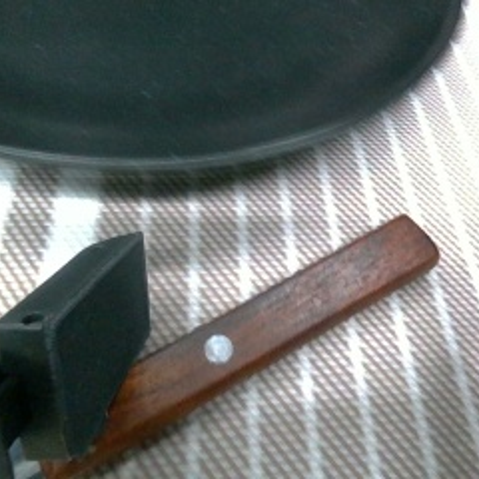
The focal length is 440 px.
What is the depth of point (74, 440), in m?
0.064
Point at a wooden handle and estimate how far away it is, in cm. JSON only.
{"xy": [174, 380], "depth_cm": 7.9}
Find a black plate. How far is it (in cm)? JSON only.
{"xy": [136, 84], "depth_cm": 12.5}
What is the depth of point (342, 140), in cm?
13.7
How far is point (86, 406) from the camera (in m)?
0.067
